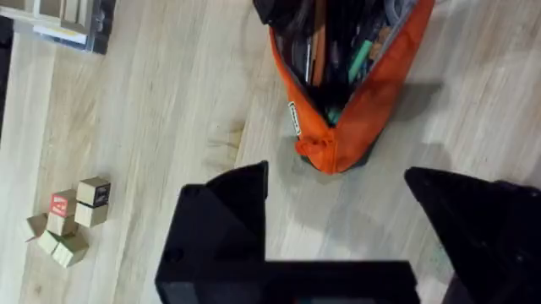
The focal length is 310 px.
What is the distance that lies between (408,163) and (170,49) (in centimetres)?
33.6

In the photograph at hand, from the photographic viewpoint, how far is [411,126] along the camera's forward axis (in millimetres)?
349

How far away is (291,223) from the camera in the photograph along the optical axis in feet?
1.299

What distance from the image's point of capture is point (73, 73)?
0.463 metres

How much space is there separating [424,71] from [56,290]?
64.0 centimetres

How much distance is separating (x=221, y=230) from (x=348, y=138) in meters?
0.200

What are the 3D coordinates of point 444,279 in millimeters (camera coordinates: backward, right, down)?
(-355, 203, 144)

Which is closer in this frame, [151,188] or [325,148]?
[325,148]

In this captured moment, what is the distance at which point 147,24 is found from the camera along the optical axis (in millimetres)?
422

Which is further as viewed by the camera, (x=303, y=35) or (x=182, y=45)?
(x=182, y=45)

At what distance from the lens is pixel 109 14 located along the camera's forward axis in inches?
16.85

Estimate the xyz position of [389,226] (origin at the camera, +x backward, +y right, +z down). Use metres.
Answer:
(-0.365, 0.144, 0.085)

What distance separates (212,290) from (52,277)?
1.818 feet

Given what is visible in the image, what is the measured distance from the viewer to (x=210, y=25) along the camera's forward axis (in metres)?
0.399

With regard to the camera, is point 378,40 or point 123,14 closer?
point 378,40

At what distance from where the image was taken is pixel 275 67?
38.1cm

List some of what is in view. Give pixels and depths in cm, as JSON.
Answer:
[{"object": "bag", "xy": [372, 94], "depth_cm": 28.7}]

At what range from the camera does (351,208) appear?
37.5 centimetres
